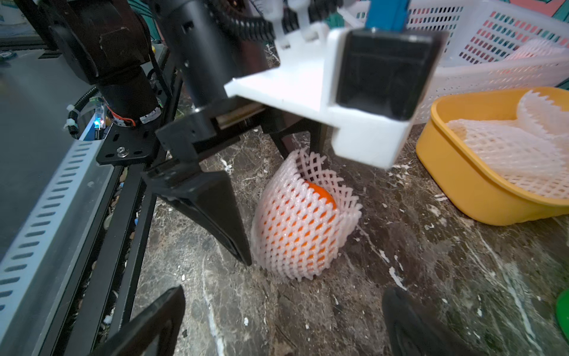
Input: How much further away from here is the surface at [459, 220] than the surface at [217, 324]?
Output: The surface at [459, 220] is 6.3 centimeters farther back.
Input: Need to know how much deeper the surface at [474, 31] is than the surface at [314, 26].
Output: Looks like 34.3 centimeters.
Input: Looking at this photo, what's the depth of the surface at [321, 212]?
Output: Depth: 13.6 centimeters.
